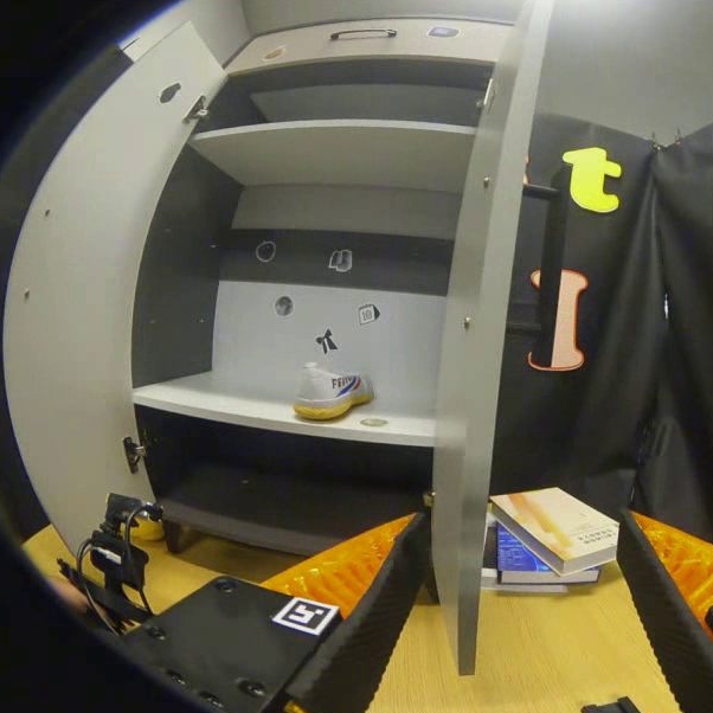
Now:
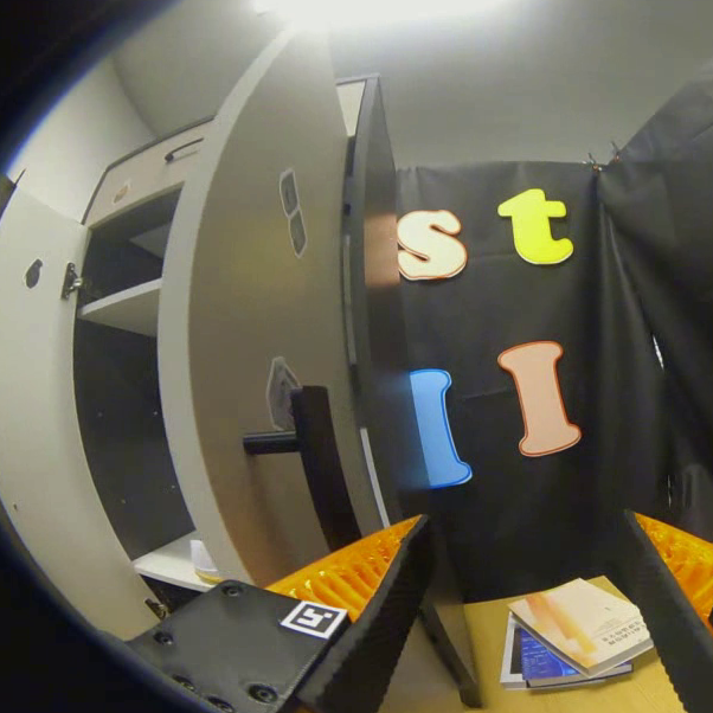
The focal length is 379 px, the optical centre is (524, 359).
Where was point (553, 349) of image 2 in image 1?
[580, 281]
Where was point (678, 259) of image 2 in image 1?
[707, 236]
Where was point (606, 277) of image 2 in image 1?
[639, 235]
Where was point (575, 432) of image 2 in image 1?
[579, 358]
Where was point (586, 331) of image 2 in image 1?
[610, 274]
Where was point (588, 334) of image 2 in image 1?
[610, 277]
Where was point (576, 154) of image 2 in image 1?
[642, 130]
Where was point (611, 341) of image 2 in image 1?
[628, 291]
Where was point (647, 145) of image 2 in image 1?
[709, 140]
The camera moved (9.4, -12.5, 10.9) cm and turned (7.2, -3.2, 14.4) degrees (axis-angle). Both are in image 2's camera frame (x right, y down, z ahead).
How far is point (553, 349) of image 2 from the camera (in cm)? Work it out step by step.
In image 1: (580, 281)
Lens distortion: too large to triangulate
Depth ≈ 101.6 cm
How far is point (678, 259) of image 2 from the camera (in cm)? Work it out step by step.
In image 1: (707, 236)
Lens distortion: too large to triangulate
Depth ≈ 83.1 cm
